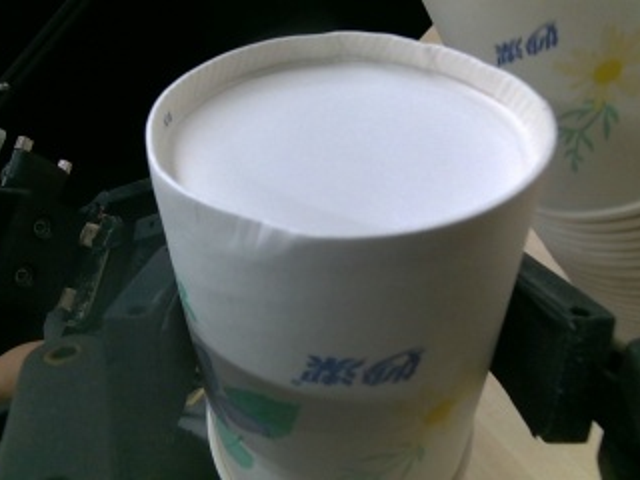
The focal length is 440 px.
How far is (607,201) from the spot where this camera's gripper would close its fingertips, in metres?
0.084

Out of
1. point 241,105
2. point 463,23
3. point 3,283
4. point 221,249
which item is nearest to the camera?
point 221,249

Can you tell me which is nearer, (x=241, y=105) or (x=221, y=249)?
(x=221, y=249)

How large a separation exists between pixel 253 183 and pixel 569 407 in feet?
0.206

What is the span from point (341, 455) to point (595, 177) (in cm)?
10.5

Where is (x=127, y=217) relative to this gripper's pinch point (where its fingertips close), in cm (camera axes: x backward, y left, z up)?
(-6.3, 8.3, 1.6)

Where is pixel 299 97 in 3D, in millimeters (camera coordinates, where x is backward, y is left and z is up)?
(-75, 4, 25)

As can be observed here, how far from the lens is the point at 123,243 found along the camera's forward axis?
170 millimetres

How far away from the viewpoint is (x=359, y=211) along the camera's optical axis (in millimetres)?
56

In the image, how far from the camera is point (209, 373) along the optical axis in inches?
2.85

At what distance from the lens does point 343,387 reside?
0.202 feet

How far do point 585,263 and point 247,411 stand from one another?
13.5cm

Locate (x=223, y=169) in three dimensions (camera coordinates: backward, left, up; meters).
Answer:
(-0.062, 0.014, 0.010)

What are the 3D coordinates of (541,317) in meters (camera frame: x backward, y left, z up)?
(-0.076, -0.037, -0.013)

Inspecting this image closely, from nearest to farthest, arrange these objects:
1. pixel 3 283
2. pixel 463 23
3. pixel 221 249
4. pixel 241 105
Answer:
pixel 221 249, pixel 241 105, pixel 463 23, pixel 3 283

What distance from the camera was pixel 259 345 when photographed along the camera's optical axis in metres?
0.059

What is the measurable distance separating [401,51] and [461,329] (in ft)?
0.167

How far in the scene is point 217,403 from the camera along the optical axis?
0.249ft

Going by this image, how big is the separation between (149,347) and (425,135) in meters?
0.053

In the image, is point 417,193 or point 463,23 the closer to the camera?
point 417,193

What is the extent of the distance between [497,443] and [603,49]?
179mm

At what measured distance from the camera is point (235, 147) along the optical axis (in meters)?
0.065

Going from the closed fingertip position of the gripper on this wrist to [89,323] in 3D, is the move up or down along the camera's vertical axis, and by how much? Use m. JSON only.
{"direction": "down", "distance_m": 0.025}

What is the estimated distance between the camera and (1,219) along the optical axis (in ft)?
0.467

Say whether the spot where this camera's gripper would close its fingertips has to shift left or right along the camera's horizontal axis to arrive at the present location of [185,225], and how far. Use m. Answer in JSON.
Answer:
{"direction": "left", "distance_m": 0.020}

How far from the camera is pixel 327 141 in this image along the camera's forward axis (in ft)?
0.217
